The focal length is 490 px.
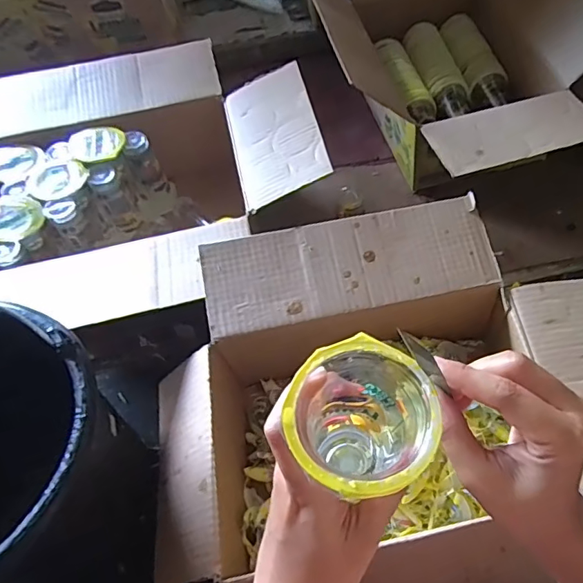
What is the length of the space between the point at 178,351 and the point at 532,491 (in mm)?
569

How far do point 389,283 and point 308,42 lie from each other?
65.9 cm

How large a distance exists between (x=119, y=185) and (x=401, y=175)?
426 mm

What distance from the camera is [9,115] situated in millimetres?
816

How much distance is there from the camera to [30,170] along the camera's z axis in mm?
760

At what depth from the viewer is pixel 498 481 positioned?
21.7 centimetres

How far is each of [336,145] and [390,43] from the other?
19.0 centimetres

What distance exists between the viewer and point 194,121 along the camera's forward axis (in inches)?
31.20

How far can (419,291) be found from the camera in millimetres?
538

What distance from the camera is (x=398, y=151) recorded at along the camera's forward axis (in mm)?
800

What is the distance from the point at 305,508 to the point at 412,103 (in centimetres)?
72.6

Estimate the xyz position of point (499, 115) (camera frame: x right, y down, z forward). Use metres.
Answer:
(0.295, -0.245, 0.666)

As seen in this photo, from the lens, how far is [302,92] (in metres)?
0.71

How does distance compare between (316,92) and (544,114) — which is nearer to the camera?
(544,114)

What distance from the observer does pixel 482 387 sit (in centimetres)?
20.9

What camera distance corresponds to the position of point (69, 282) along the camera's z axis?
60.1 centimetres

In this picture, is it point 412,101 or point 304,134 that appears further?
point 412,101

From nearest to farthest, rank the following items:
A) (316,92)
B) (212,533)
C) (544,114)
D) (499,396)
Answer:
(499,396)
(212,533)
(544,114)
(316,92)

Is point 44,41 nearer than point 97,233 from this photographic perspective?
No

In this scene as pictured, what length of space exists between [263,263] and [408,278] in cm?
16.6

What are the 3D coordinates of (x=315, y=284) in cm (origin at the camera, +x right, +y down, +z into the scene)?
(3.2, -0.6, 55.6)

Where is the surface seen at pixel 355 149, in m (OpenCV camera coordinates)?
(0.119, -0.243, 0.866)

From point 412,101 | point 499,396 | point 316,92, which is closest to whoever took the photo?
point 499,396
